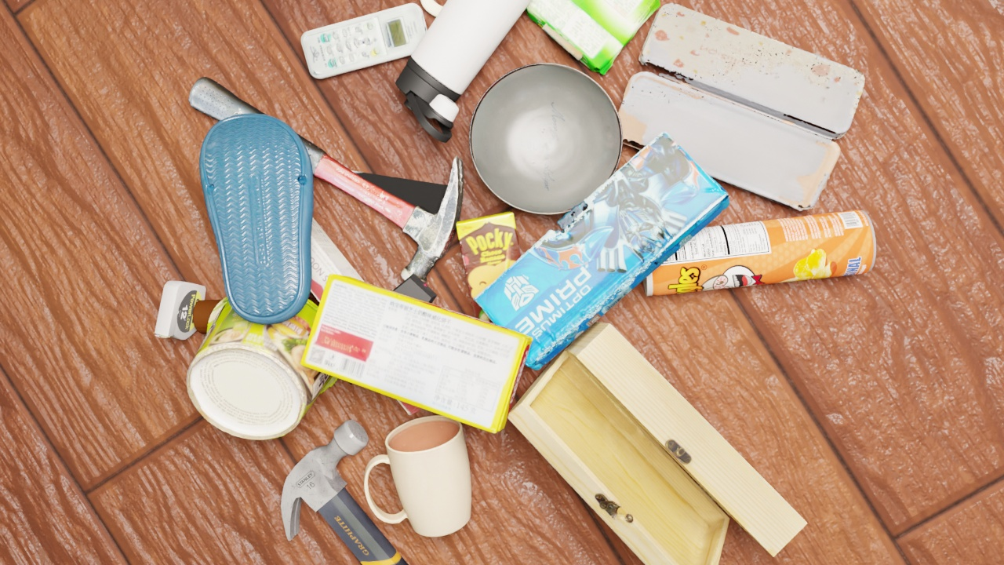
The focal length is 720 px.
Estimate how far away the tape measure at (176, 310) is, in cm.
78.3
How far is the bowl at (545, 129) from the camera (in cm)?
72.9
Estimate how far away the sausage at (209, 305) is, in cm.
78.7
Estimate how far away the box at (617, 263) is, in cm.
67.7
